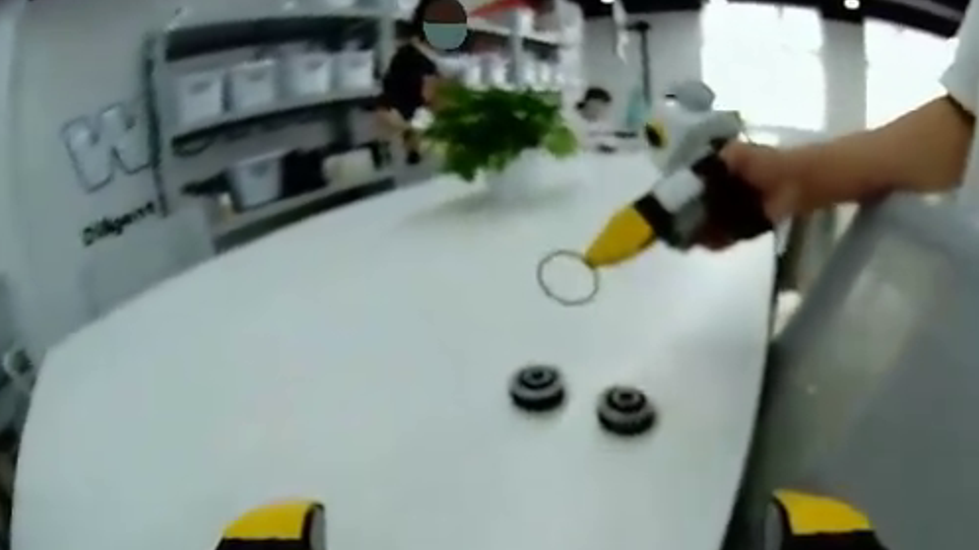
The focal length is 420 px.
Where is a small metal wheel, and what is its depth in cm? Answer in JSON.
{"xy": [536, 387], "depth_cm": 31.3}
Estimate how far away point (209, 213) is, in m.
1.642
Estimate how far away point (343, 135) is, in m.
2.607
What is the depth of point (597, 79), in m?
4.924
